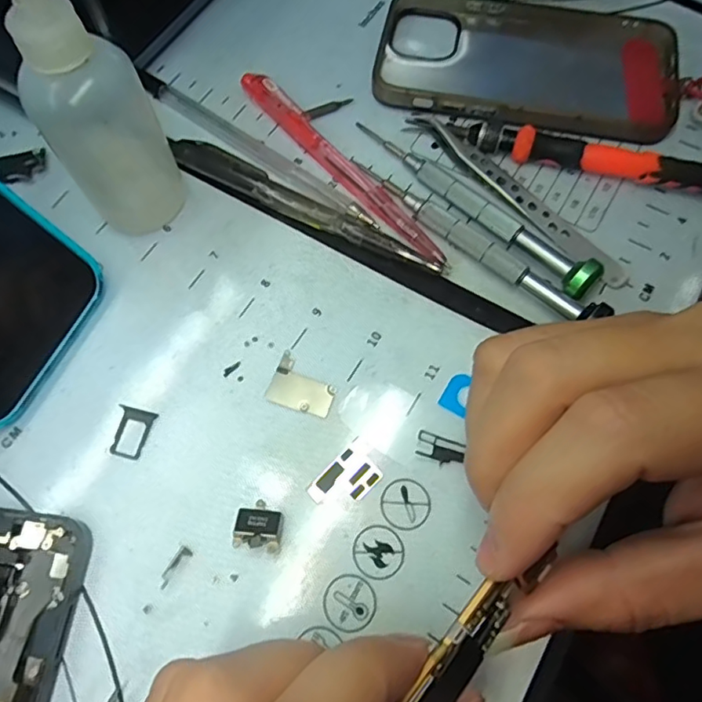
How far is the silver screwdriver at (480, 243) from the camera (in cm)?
21.9
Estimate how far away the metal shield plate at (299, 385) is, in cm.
20.4
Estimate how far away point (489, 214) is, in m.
0.219
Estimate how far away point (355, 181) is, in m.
0.229
